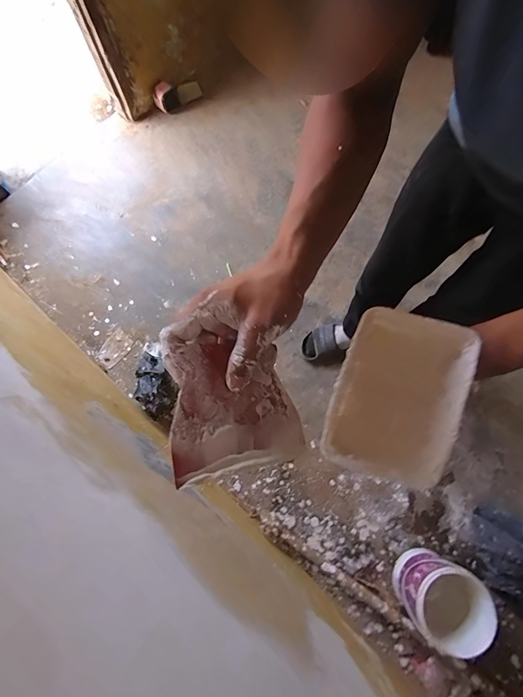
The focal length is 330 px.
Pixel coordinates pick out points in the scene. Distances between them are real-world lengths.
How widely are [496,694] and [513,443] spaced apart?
2.161 feet

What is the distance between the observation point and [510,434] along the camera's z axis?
1.09 meters

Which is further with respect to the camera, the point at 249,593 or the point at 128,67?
the point at 128,67

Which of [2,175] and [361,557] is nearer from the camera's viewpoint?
[361,557]

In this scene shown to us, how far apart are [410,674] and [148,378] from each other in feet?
3.57

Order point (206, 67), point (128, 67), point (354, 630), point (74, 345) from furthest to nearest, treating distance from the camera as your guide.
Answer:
point (206, 67), point (128, 67), point (74, 345), point (354, 630)

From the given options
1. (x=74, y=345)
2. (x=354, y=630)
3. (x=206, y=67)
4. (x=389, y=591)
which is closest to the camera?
(x=354, y=630)

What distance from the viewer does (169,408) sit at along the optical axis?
3.529 feet

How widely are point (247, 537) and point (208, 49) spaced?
6.337 feet

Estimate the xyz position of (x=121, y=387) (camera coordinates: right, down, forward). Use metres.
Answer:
(-0.474, 0.131, 1.109)

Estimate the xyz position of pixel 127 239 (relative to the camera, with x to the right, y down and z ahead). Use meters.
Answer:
(-0.522, -0.426, 1.276)

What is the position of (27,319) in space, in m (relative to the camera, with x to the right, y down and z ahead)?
(-0.810, -0.100, 1.131)

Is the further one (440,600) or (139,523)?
(440,600)

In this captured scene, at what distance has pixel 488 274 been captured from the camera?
570mm

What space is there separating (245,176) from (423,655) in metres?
1.68

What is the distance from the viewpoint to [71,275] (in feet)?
3.99

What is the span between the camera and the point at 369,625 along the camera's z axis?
3.047ft

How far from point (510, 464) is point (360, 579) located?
0.59 m

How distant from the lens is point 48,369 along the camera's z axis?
0.68 meters

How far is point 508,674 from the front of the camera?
2.790 ft

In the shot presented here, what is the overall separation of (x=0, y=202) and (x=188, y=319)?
1511mm

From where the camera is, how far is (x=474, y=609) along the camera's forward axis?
820 mm

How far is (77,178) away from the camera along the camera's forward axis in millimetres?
1359
